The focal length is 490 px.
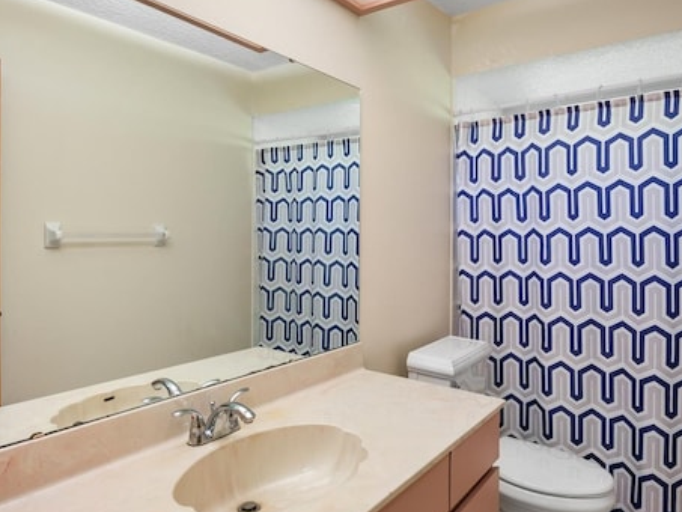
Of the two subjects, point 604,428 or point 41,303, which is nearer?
point 41,303

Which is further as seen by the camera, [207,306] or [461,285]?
[461,285]

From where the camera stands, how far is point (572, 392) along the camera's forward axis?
219 centimetres

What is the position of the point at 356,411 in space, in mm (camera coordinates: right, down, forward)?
(42, 440, 1393)

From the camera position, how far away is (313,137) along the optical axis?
167cm

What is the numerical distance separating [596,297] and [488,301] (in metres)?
0.47

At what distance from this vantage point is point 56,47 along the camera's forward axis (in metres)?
1.00

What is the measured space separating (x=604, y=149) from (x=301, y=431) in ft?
5.60

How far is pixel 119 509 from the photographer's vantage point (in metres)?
0.88

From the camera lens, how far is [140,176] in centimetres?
117

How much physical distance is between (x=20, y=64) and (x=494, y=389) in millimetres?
2243

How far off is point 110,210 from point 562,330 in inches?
75.5

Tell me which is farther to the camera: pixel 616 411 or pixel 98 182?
pixel 616 411

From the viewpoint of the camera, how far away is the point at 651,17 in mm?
1931

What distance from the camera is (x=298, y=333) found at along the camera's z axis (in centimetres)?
160

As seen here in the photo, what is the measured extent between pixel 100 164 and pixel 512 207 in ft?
5.97

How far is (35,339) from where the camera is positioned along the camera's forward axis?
3.29 ft

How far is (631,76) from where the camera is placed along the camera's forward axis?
2.04 meters

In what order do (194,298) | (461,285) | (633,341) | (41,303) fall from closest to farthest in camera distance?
(41,303) → (194,298) → (633,341) → (461,285)

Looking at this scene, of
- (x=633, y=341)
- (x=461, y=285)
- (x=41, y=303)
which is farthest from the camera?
(x=461, y=285)

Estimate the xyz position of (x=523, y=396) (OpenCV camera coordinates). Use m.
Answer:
(0.85, 0.66, 2.31)

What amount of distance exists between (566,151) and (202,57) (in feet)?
5.32

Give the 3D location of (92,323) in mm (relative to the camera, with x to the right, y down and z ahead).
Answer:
(-560, 150, 1096)
